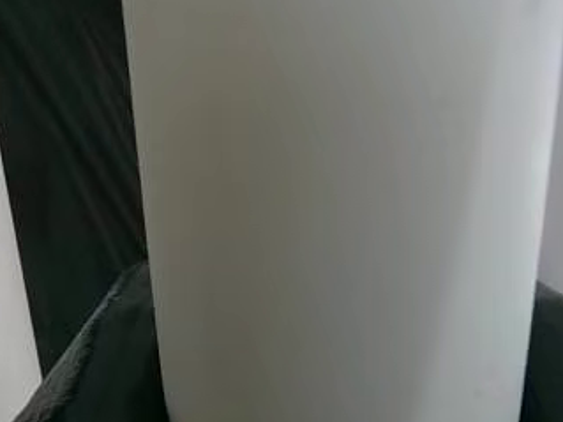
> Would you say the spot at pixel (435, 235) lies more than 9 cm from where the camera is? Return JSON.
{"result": false}
